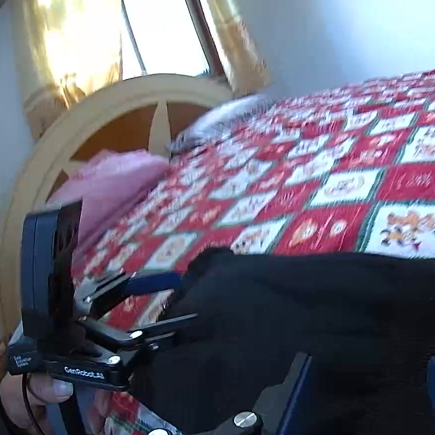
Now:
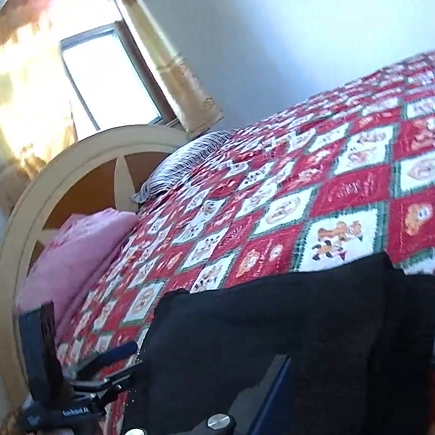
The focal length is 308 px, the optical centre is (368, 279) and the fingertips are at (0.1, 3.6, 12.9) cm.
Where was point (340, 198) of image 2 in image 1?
[411, 187]
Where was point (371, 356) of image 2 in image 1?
out of view
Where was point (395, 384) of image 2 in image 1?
out of view
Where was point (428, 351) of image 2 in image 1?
out of view
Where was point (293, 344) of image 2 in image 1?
[367, 331]
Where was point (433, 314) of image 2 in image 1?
out of view
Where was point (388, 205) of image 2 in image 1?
out of view
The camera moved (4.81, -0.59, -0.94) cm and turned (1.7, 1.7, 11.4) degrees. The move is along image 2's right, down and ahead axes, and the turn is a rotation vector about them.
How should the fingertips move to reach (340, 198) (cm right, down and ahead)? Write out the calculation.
Same point in image 1: (411, 187)
Lens distortion: small
Corrected for the turn = (411, 187) rotated by (-1.7, -1.7, -11.4) degrees = (384, 191)
Shift in x = 384 − 340 = 44 px
Pixels from centre = 384 − 368 = 16 px
Depth = (focal length × move right − pixels from centre × move ahead) ÷ shift = (308 × 4.81 − 16 × (-0.94)) ÷ 44 = (1481.48 − (-15.04)) ÷ 44 = 1496.52 ÷ 44 = 34.0 cm
Right of the camera ≈ -3.2 cm
Down from the camera ≈ -9.2 cm
Offset = (right, down, depth) − fingertips = (-3.2, -9.2, 34.0) − (0.1, 3.6, 12.9) = (-3.3, -12.8, 21.1) cm
Between the fingers? no
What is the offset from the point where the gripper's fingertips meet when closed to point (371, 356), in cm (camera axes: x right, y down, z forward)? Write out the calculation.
Same point in image 1: out of view, so can't triangulate
Depth by eye ≈ 13.5 cm
Right of the camera = (x − centre x) × depth ÷ focal length = (371 − 368) × 13.5 ÷ 308 = 0.1 cm
Down from the camera = (y − centre y) × depth ÷ focal length = (356 − 279) × 13.5 ÷ 308 = 3.4 cm
Offset = (right, down, depth) − fingertips = (0.1, 3.4, 13.5) − (0.1, 3.6, 12.9) = (0.0, -0.2, 0.6) cm
Between the fingers? maybe
